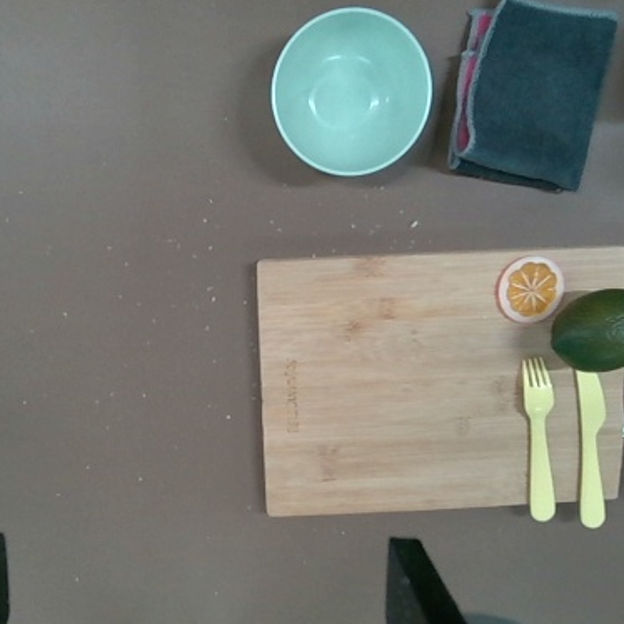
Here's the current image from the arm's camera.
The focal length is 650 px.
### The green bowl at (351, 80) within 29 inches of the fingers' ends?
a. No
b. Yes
b.

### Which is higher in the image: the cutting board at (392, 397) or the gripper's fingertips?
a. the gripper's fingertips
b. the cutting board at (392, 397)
b.

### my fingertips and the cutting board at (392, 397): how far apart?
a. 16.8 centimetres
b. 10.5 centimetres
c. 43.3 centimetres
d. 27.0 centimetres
c.

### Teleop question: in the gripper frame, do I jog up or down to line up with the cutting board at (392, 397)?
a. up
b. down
b.

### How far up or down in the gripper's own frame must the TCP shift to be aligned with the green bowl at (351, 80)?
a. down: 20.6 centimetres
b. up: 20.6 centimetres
b.

